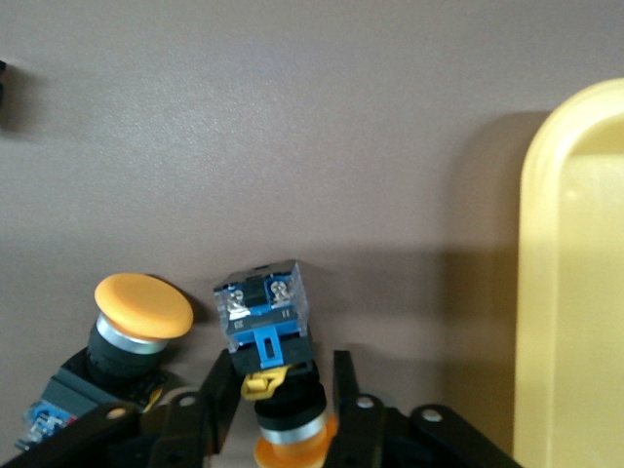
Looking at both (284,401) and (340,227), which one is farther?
(340,227)

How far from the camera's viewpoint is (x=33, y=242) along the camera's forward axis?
0.556 feet

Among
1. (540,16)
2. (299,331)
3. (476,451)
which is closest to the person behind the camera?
(476,451)

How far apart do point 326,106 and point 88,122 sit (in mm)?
105

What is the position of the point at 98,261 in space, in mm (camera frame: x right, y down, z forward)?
(-98, 12, 170)

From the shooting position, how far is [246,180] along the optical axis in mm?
166

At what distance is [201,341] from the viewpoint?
0.173 meters

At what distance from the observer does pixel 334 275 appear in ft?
0.556

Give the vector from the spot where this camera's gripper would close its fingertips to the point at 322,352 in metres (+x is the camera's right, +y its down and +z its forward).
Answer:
(0.014, -0.006, 0.009)

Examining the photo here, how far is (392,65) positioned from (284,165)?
0.207 feet

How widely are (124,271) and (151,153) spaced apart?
55 millimetres

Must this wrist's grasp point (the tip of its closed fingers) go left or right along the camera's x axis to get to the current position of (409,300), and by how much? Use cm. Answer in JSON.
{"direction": "right", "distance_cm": 5.4}

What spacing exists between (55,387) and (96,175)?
0.289 ft

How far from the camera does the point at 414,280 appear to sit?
0.552 ft

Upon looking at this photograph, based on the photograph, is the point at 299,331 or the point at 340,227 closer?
the point at 299,331

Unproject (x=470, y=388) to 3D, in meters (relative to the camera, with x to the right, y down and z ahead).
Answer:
(0.071, 0.070, 0.171)

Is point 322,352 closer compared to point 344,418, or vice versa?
point 344,418

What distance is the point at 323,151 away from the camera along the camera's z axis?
16.5cm

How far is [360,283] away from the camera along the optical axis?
0.169 metres

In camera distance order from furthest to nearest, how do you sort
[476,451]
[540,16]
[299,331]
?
[540,16] > [299,331] > [476,451]

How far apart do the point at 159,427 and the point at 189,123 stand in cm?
11.9

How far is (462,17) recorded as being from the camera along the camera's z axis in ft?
0.523

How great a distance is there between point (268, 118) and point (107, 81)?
0.072m

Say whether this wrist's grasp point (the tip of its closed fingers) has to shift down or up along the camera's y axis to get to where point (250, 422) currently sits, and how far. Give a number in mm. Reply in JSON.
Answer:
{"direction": "down", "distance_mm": 28}

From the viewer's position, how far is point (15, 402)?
0.176m

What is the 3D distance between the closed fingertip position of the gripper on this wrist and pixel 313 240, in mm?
59

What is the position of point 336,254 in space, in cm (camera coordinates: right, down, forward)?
(1.0, 0.9, 16.9)
